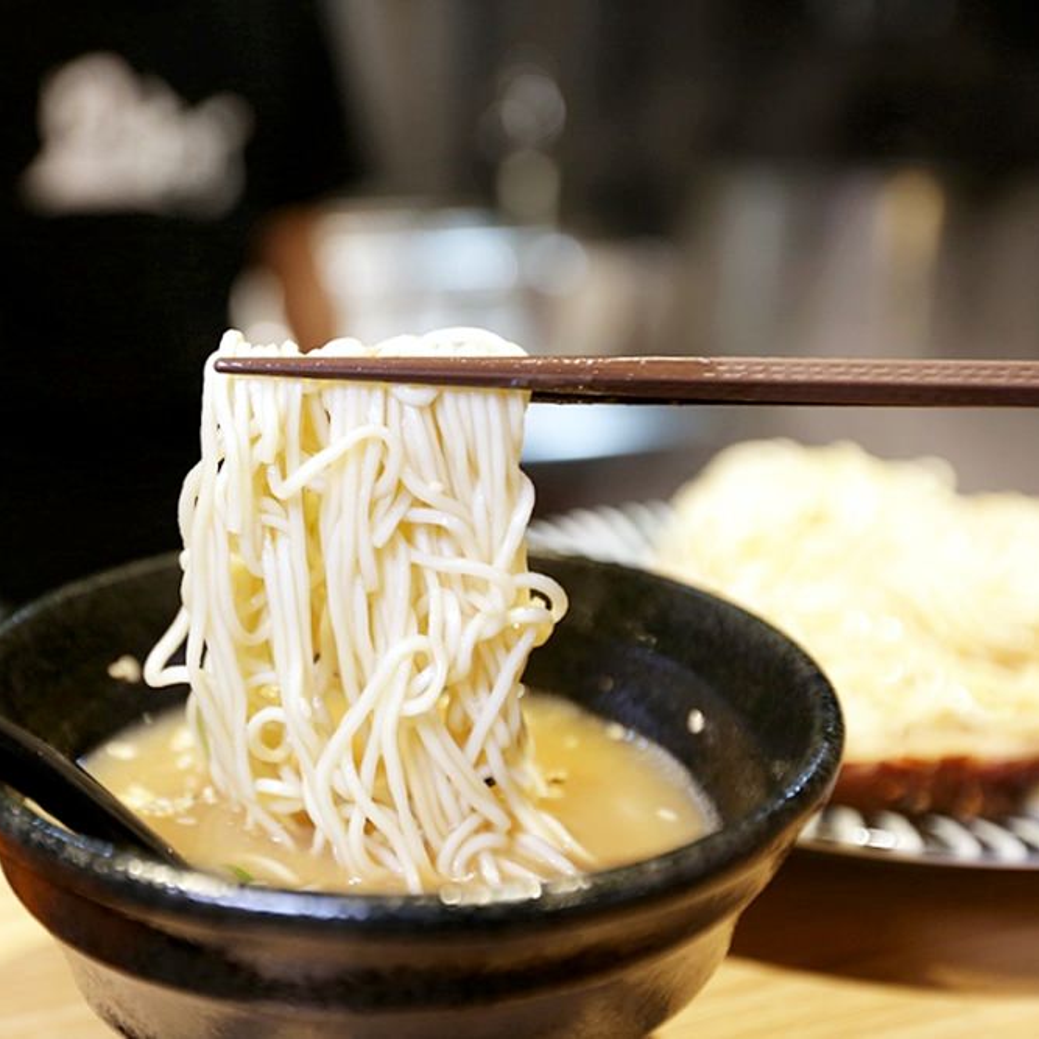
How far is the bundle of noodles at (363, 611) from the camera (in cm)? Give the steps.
Opposite edges: (363, 382), (363, 883)
Actual size ≈ 8.5 cm
Size in the image = 883 - 382 = 501 px
Focal length ≈ 1750 px
Distance = focal length * actual size / size in the image = 1750 * 8.5 / 501 = 29.7 cm
